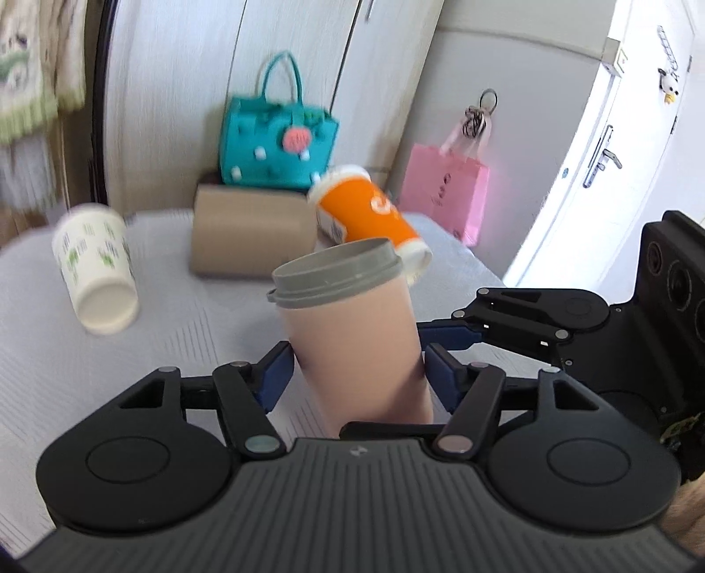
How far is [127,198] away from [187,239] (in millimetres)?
688

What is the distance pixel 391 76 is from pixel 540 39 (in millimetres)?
533

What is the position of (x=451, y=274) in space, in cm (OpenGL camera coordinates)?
(11.7, -0.2, -39.2)

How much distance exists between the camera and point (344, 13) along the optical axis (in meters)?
0.757

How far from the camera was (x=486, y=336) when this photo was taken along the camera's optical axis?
0.172 metres

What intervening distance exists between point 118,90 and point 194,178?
0.361 metres

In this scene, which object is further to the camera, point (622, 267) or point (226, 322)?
point (622, 267)

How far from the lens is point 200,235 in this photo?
0.228 metres

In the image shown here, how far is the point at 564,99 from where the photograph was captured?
0.648 meters

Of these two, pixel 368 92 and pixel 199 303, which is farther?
pixel 368 92

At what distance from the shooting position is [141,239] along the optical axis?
0.276 meters

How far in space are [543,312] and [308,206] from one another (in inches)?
8.12

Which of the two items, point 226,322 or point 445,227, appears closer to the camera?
point 226,322

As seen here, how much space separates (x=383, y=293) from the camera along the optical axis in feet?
0.399

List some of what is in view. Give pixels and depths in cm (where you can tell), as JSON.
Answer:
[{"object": "pink cup", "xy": [352, 334], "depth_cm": 12.1}, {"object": "teal handbag", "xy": [277, 141], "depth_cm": 73.6}, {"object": "pink paper bag", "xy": [449, 189], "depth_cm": 95.5}, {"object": "grey bed cover", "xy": [44, 352]}, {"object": "tan box", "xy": [250, 233], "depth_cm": 24.7}, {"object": "orange cup", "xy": [375, 211], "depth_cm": 32.1}]

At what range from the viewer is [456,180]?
927 millimetres

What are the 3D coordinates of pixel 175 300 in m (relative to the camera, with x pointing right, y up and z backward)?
(-0.145, -0.022, -0.236)

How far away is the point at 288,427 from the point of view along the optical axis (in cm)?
18.4
